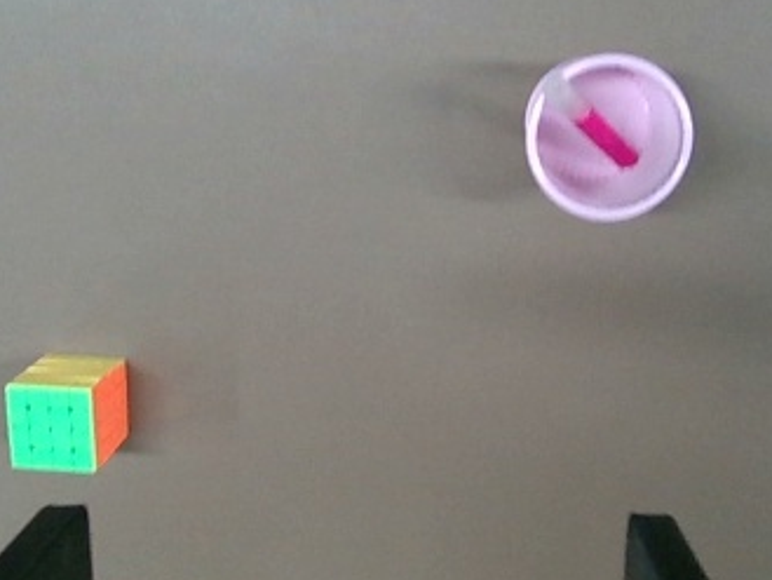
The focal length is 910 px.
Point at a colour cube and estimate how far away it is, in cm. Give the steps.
Pixel: (66, 402)
Edges: (8, 414), (127, 414)
Apparent size = 127 − 8 = 119 px
True size ≈ 7.7 cm
Depth = focal length × true size ÷ apparent size = 910 × 7.7 ÷ 119 = 58.9 cm
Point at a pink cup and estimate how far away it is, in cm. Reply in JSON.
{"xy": [578, 165], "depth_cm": 58.8}
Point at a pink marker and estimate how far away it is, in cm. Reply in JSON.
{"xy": [561, 97], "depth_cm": 48.4}
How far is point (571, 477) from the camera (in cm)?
63.9
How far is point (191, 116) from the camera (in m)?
0.608
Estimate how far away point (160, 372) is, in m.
0.646
